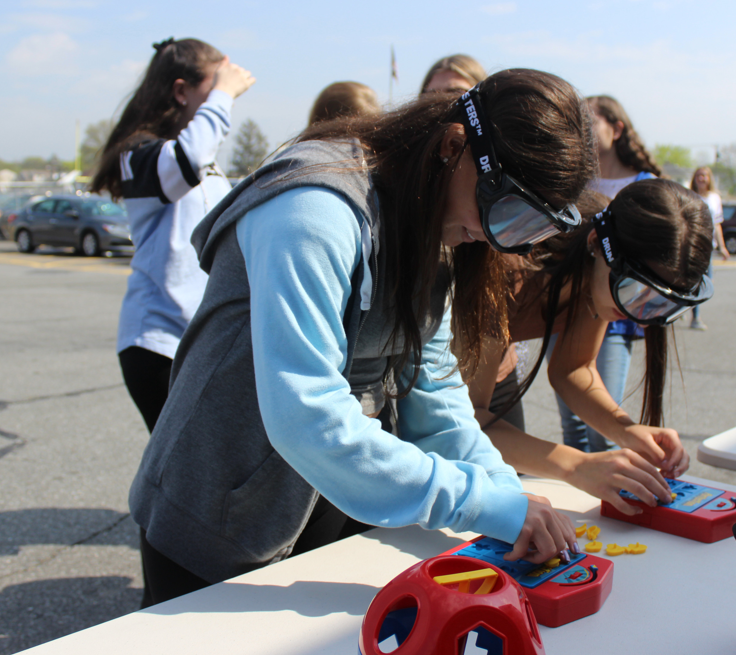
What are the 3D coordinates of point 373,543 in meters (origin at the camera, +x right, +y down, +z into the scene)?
(0.01, 0.38, 1.15)

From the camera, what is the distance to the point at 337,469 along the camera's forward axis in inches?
32.6

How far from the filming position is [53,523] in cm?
277

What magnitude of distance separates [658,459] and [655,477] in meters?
0.19

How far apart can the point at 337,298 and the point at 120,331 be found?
1.27 metres

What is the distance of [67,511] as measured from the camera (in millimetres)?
2874

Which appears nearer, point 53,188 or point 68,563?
point 68,563

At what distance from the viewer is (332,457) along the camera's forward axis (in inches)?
32.3

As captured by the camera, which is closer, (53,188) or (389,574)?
(389,574)

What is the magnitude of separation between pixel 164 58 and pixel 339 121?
1.18 metres

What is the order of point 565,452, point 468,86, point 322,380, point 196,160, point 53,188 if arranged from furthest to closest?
1. point 53,188
2. point 468,86
3. point 196,160
4. point 565,452
5. point 322,380

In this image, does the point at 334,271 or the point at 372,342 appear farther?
the point at 372,342

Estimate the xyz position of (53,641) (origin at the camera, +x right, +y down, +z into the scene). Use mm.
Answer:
(-408, 408, 853)

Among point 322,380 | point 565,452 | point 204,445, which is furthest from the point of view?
point 565,452

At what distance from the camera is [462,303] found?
126cm

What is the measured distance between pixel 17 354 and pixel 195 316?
528cm

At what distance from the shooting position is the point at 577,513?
1.31 meters

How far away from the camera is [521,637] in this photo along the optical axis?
63 centimetres

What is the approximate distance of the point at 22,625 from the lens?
6.86 feet

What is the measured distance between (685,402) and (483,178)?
356cm

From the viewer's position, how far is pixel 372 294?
98cm

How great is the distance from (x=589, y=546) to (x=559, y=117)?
0.72 meters

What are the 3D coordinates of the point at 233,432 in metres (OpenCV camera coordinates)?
(-0.21, 0.16, 1.04)
